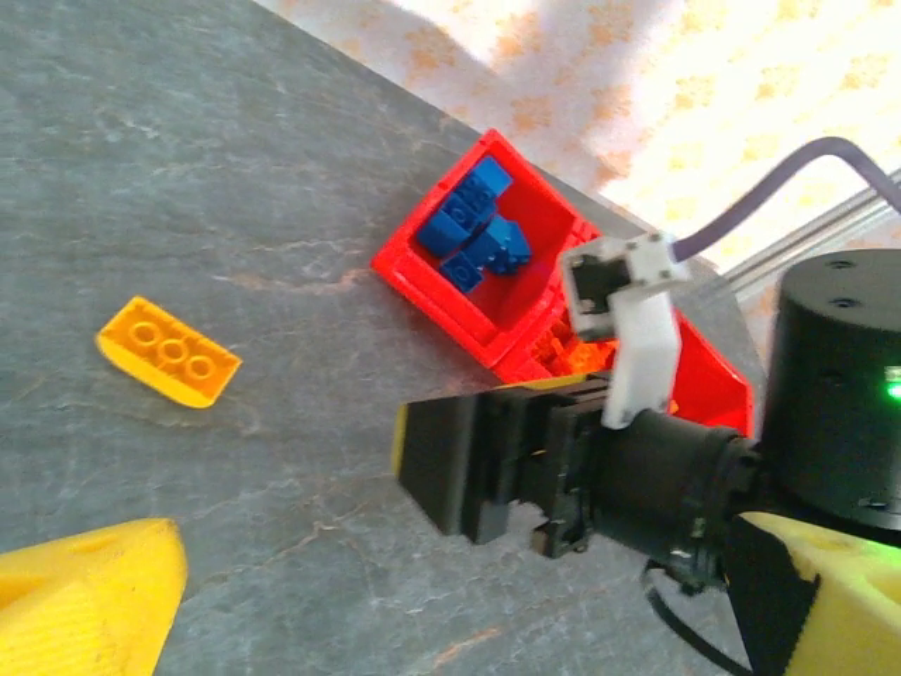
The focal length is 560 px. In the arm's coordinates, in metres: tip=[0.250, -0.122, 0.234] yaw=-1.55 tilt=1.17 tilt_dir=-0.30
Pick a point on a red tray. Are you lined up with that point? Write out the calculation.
Red tray: pixel (430, 283)
Going straight down, the gripper lands at: (151, 654)
Error right in the image ≈ 0.111 m
Error up in the image ≈ 0.240 m
Image right, in the arm's axes = (cos(yaw), sin(yaw)) = (cos(-1.55), sin(-1.55)) = (0.021, -1.000)
Image up, in the arm's axes = (-sin(yaw), cos(yaw)) = (1.000, 0.021)
Move = error right × image right + error up × image up = 0.111 × (0.021, -1.000) + 0.240 × (1.000, 0.021) = (0.242, -0.106) m
Goal = tip + move = (0.250, -0.122) + (0.242, -0.106) = (0.492, -0.228) m
Distance to move = √(0.242² + (-0.106)²) = 0.264 m
Lined up (within 0.02 m)? 0.264 ≥ 0.02, so no
